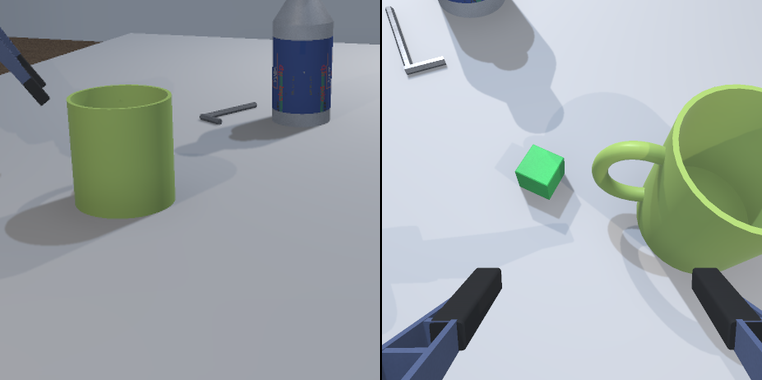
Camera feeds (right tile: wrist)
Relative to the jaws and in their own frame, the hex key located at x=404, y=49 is 167 millimetres left, 130 millimetres up and 165 millimetres forward.
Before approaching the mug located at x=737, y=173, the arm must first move 103 millimetres right and 30 millimetres up.
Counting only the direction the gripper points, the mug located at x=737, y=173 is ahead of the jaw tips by 104 millimetres.
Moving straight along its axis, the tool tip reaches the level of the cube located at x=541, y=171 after 87 millimetres.
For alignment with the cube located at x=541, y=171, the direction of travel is left.
